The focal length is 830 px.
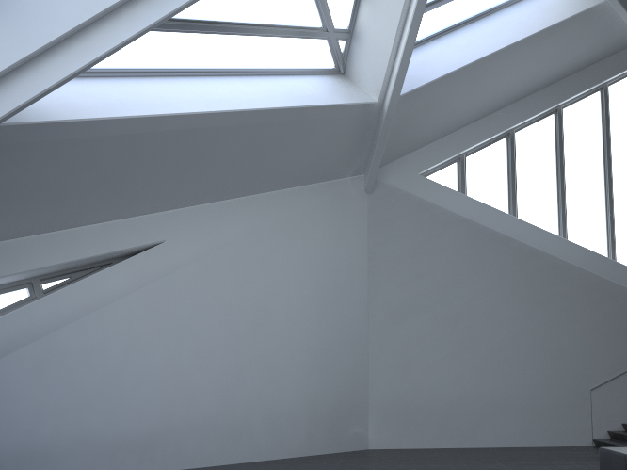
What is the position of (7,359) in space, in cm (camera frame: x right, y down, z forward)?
(-401, 163, 1098)

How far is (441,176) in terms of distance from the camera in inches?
775

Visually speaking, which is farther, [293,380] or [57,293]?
[293,380]

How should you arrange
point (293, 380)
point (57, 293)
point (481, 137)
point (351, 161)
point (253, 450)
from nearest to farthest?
point (57, 293), point (253, 450), point (293, 380), point (351, 161), point (481, 137)

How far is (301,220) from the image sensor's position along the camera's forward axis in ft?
54.2

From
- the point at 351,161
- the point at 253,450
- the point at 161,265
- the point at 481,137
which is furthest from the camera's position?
the point at 481,137

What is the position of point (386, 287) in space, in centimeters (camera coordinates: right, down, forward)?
(161, 116, 1830)

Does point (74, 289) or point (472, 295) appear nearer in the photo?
point (74, 289)

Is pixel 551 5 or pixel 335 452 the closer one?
pixel 335 452

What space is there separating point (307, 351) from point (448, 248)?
177 inches

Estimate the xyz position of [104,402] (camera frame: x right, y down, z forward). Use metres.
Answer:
(-3.04, 2.44, 12.16)

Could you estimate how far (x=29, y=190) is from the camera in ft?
36.9

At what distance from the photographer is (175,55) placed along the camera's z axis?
13.3 metres

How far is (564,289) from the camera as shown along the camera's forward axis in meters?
19.1

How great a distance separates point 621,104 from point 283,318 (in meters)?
11.0

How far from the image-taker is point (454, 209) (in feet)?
62.1

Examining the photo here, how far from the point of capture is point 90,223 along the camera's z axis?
1266 cm

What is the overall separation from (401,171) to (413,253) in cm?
188

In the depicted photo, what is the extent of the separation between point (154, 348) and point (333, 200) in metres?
5.86

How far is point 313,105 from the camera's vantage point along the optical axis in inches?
595

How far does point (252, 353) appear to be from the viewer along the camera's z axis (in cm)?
1490

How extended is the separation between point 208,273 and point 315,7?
5.16 metres

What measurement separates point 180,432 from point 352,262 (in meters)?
6.01
